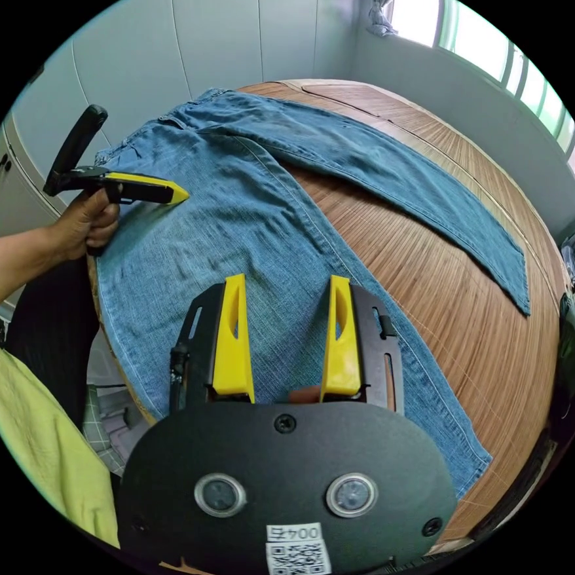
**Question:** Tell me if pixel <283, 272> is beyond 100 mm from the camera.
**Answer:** Yes.

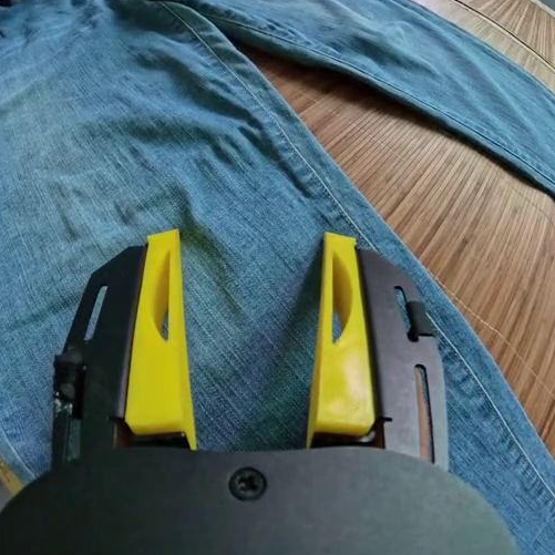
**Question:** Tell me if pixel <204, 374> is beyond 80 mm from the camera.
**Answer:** Yes.

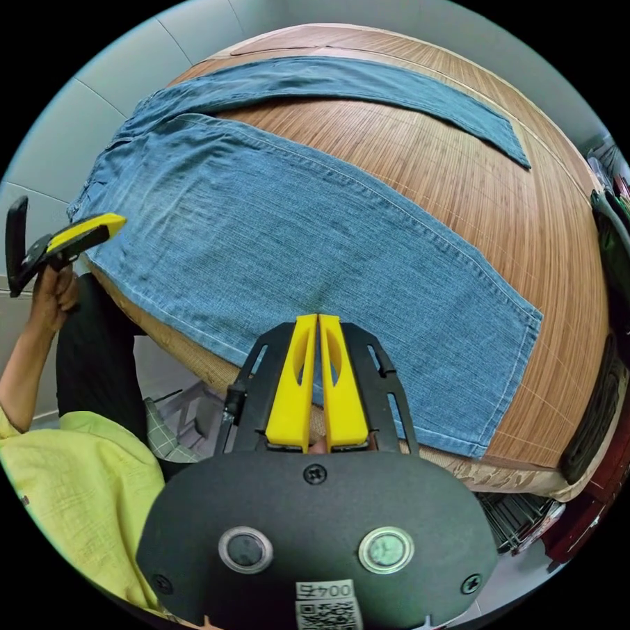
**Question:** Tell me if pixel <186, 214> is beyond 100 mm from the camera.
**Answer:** Yes.

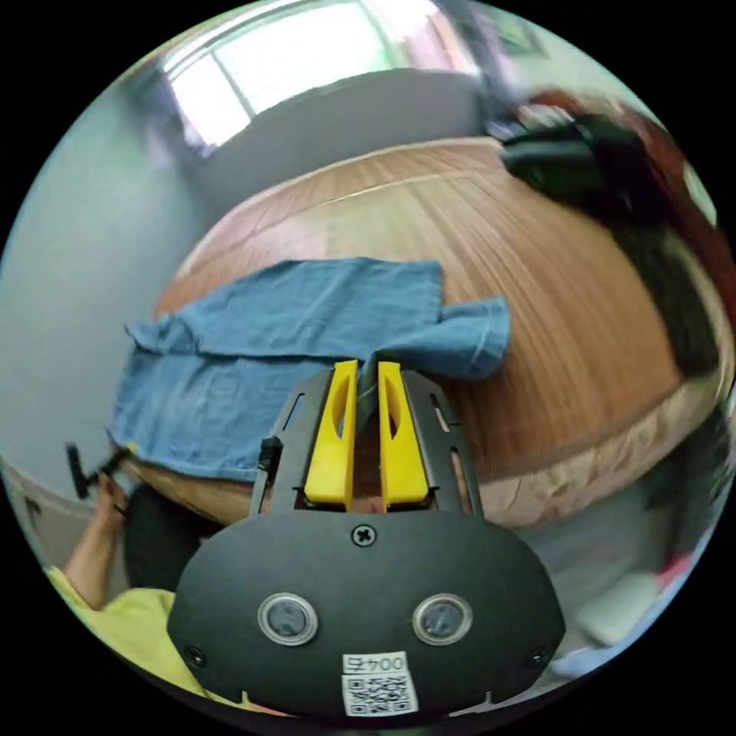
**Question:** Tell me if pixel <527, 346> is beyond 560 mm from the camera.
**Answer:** No.

